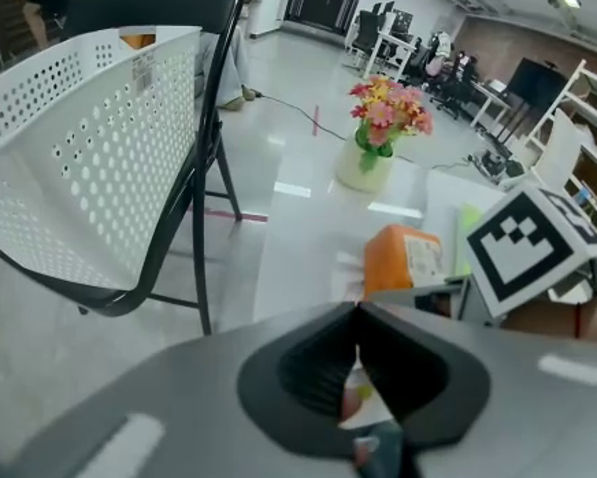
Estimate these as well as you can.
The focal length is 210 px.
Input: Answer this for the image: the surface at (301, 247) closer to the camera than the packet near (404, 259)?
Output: No
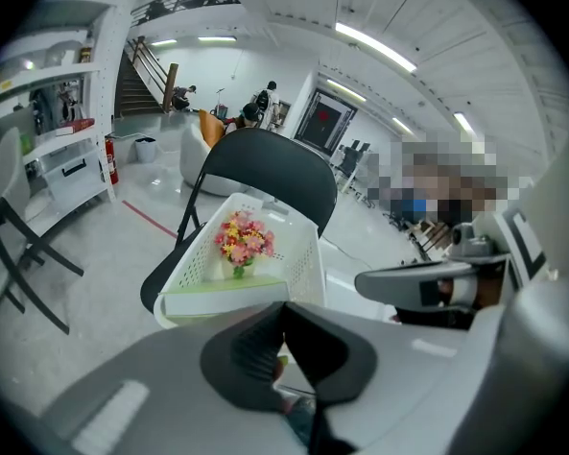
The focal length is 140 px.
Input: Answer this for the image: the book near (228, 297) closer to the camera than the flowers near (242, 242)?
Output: Yes
